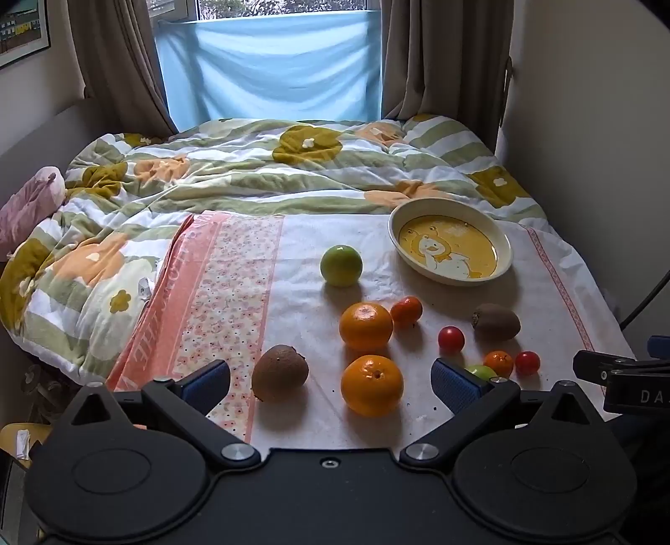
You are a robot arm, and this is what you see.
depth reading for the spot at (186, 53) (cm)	114.0
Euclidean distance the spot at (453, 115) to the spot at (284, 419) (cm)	145.8
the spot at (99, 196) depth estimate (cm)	85.0
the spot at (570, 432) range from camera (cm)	5.6
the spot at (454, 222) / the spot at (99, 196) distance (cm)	111.5
